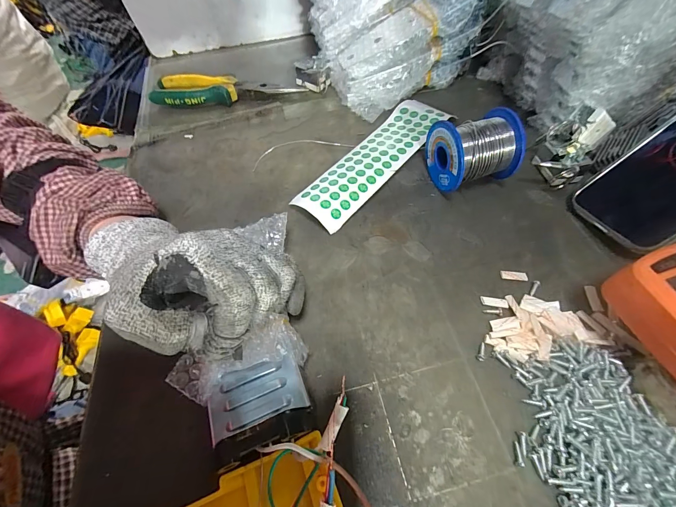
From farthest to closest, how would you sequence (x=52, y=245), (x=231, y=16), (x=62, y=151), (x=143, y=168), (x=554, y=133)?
(x=231, y=16) > (x=143, y=168) > (x=554, y=133) > (x=62, y=151) > (x=52, y=245)

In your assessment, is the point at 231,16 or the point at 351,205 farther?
the point at 231,16

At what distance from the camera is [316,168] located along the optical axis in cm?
32.0

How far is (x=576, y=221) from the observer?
27.5 cm

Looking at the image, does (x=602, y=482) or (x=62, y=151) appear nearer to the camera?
(x=602, y=482)

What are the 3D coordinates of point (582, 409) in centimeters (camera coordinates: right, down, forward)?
(15.6, 10.0, 19.2)

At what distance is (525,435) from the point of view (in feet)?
0.617

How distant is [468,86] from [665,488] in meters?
0.408

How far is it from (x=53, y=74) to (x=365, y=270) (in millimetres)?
2235

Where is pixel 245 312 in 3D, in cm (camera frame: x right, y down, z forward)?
(-4.9, 3.1, 16.0)

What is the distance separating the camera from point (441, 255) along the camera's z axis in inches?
10.38

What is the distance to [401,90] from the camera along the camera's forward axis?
0.354m

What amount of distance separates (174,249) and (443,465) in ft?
0.675

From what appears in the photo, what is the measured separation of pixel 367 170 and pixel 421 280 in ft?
0.395

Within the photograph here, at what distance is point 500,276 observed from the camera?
24.8 cm

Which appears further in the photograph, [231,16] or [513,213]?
[231,16]

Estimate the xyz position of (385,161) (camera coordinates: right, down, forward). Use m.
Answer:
(0.048, -0.093, 0.305)

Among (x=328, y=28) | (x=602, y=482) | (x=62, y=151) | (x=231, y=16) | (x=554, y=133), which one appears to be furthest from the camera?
(x=231, y=16)

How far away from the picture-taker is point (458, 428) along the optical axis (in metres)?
0.196

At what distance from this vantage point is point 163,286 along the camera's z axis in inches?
6.74

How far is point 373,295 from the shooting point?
248mm

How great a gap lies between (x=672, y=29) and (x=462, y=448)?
358 millimetres

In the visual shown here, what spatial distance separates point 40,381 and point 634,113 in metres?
0.629
